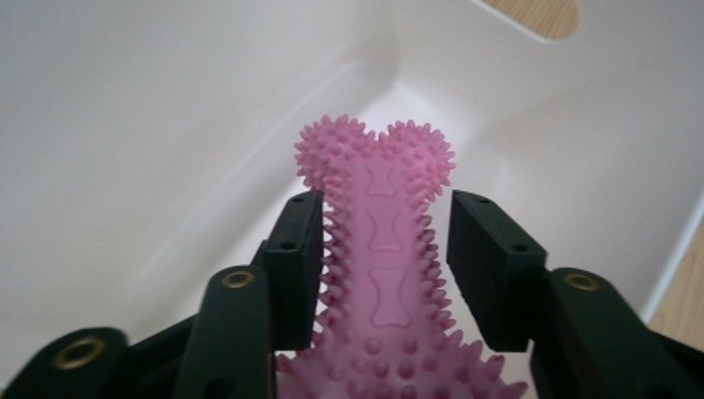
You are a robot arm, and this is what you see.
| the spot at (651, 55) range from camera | 14.1 cm |
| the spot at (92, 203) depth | 17.0 cm |
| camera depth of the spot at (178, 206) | 22.4 cm |
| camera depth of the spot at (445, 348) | 7.6 cm |
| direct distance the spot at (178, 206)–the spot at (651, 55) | 24.9 cm |
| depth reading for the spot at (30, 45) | 11.7 cm |
